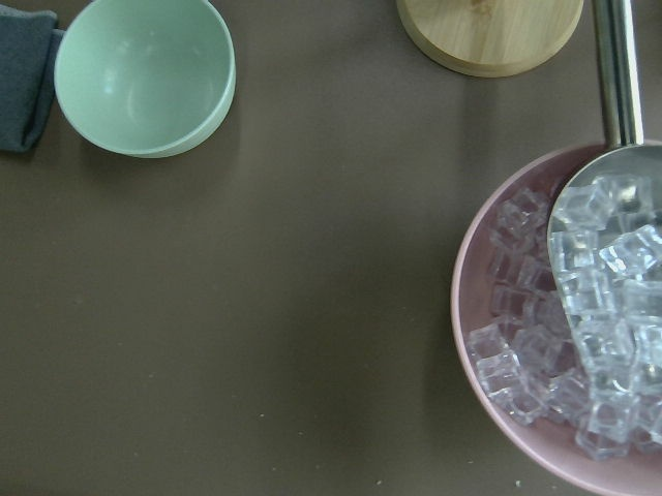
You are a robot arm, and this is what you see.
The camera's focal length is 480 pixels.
What's the 3D distance pixel (86, 347) to pixel (145, 68) (mm)? Just the number.
231

Compute the depth of pixel (228, 276) in camera coordinates. Answer in mm. Just the number.
377

Is pixel (305, 138) more than 300 mm from where the picture was taken?
yes

the camera and pixel (157, 465) less than 500 mm apart?
yes

Tell me how far into the scene pixel (145, 68) sits, measured from the camera. Answer in mm. Just the number.
395

